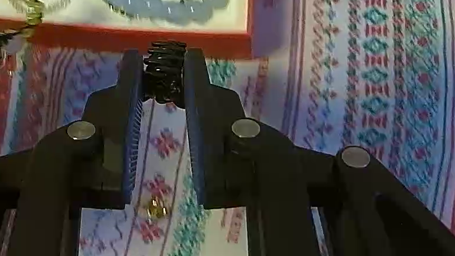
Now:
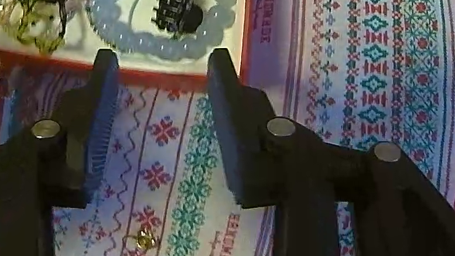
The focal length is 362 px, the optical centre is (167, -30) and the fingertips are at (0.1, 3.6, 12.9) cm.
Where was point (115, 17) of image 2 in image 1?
out of view
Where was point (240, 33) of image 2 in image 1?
out of view
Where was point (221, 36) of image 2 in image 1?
[226, 0]
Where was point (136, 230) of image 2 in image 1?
[147, 200]
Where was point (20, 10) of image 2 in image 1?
out of view
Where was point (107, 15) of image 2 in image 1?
out of view
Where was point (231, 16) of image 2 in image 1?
out of view
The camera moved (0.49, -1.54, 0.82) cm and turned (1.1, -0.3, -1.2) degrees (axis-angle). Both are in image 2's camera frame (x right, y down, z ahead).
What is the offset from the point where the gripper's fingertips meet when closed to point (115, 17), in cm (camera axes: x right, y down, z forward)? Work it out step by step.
In image 1: out of view, so can't triangulate
Estimated depth ≈ 20.7 cm
Right of the camera = (x - centre x) · depth / focal length = (115 - 167) · 20.7 / 362 = -3.0 cm
Down from the camera = (y - centre y) · depth / focal length = (17 - (-30)) · 20.7 / 362 = 2.7 cm
From the fingertips = (right, down, depth) - fingertips = (-3.0, 2.7, 20.7) - (0.1, 3.6, 12.9) = (-3.1, -0.9, 7.8) cm
Is that point where the fingertips would close? no
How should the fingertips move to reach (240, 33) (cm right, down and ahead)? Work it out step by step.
In image 1: out of view, so can't triangulate
Estimated depth ≈ 18.7 cm
Right of the camera ≈ 3.9 cm
Down from the camera ≈ 3.4 cm
From the fingertips = (right, down, depth) - fingertips = (3.9, 3.4, 18.7) - (0.1, 3.6, 12.9) = (3.8, -0.2, 5.8) cm
Is that point where the fingertips would close? no
